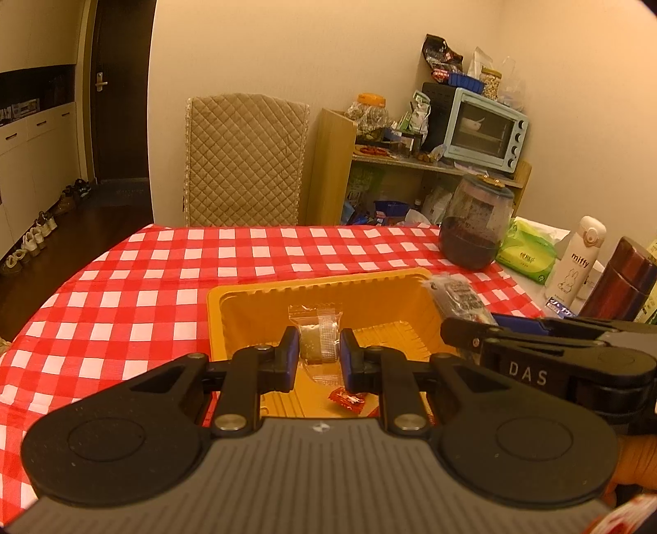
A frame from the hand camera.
what is distance of the point at x=506, y=219 to the camera
[1] 79.8 cm
[2] 48.2 cm
2
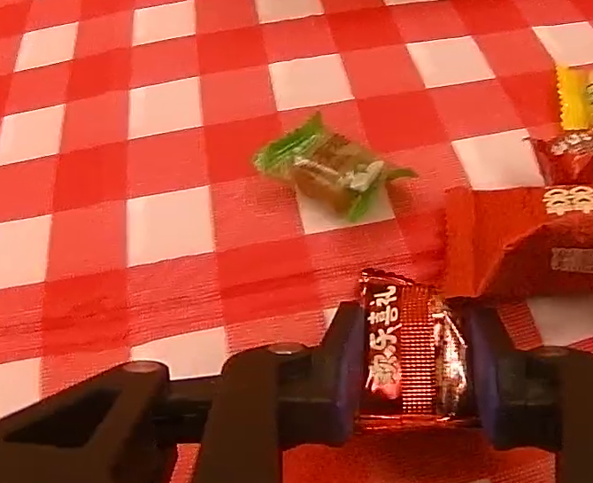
what is distance of the point at x=22, y=139 to the camera
[1] 23.7 cm
[2] 75.8 cm
[3] 42.4 cm
1
